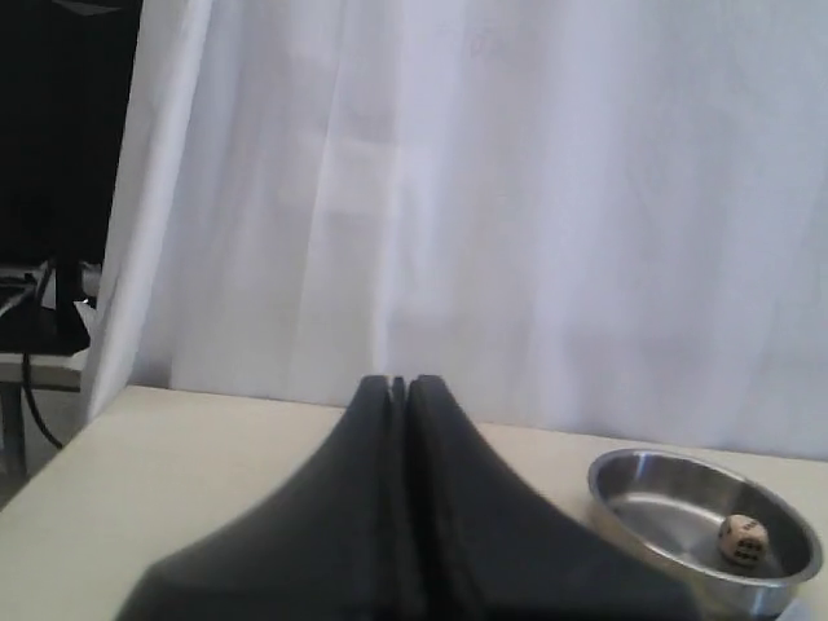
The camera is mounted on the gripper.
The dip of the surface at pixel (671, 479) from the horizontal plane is 68 deg.
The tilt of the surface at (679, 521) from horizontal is 1 deg.
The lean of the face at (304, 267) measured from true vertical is 3 deg.
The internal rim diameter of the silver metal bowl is 17 centimetres.
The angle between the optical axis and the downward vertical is 73 deg.
